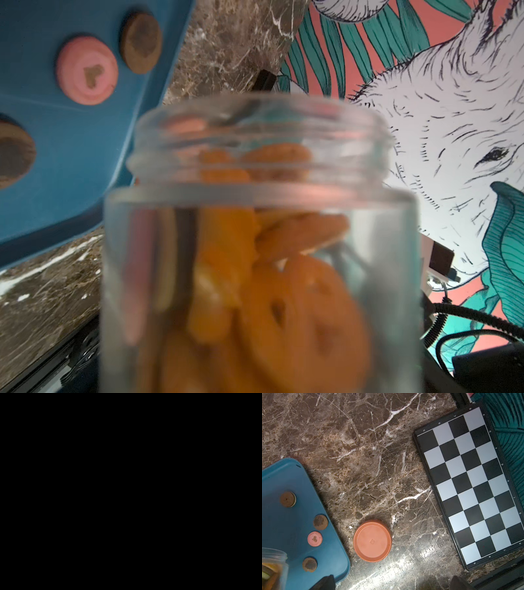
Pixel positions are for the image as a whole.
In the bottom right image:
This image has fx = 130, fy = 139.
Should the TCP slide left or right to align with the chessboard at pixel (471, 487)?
right

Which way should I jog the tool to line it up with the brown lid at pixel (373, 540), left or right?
left

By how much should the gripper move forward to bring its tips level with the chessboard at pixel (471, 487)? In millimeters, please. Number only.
177

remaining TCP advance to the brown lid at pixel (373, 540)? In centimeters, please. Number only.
14.7

